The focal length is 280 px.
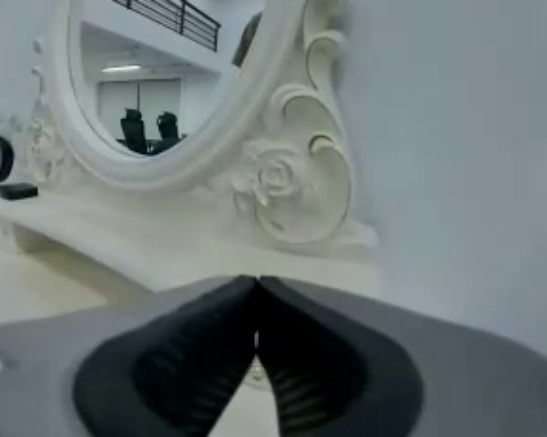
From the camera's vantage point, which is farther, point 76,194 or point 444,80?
point 76,194

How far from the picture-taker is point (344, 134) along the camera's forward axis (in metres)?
0.30

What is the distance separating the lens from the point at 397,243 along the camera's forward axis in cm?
32.5

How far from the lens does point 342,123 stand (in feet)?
0.97

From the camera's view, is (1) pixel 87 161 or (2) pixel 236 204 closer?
(2) pixel 236 204

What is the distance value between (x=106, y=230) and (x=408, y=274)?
1.294 feet

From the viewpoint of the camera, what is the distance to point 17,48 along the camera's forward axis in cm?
43.8

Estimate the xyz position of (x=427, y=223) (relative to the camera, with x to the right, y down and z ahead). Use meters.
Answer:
(0.173, 0.012, 0.310)

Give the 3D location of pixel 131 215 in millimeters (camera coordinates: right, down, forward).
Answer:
(-225, 4, 429)

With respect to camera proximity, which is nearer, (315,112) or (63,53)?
(315,112)

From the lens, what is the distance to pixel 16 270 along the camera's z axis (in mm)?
374

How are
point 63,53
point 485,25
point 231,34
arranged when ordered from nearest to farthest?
point 485,25 < point 231,34 < point 63,53

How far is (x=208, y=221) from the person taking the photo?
39.1 centimetres

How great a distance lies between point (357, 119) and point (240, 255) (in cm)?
21.2

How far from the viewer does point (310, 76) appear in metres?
0.29

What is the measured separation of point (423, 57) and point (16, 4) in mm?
907

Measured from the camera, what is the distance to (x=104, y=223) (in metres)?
0.40

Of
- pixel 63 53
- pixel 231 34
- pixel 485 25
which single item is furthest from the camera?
pixel 63 53

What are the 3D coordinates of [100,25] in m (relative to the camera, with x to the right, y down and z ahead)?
(-0.347, -0.361, 0.413)

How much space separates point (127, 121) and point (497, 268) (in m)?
0.58

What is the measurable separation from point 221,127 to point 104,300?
0.28 meters

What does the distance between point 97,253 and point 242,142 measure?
0.22 m

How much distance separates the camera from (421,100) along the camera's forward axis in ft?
0.90
